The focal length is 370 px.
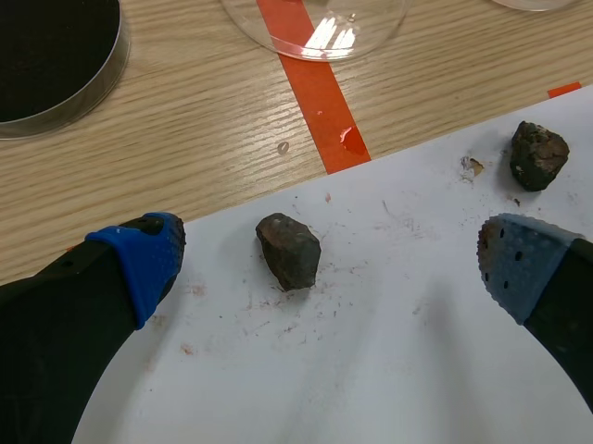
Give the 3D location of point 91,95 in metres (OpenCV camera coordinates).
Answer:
(-0.081, -0.052, 0.140)

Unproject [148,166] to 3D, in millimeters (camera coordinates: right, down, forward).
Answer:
(-59, -24, 141)

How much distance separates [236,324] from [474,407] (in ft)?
0.314

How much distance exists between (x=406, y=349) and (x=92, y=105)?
0.156 m

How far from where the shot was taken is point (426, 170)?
15.4cm

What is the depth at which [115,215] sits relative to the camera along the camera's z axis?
136 mm

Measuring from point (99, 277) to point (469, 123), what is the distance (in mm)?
157

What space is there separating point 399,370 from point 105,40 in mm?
168

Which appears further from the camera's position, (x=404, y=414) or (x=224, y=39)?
(x=224, y=39)

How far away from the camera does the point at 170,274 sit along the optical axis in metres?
0.104

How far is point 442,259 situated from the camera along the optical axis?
0.483 ft

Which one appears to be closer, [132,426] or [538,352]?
[132,426]

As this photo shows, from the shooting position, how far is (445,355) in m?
0.140

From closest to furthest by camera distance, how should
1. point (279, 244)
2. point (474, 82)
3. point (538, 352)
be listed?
point (279, 244)
point (538, 352)
point (474, 82)

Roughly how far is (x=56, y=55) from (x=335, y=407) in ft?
0.553

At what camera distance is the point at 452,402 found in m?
0.136

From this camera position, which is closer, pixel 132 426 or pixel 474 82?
pixel 132 426

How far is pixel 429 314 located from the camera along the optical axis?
5.60 inches

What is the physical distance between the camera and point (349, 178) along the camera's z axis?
150mm

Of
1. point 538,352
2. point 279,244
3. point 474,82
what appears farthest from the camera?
point 474,82

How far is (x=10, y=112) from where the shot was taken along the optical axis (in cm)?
13.0

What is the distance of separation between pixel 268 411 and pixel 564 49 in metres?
0.214

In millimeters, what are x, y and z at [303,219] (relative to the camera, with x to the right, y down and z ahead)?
(1, -4, 144)
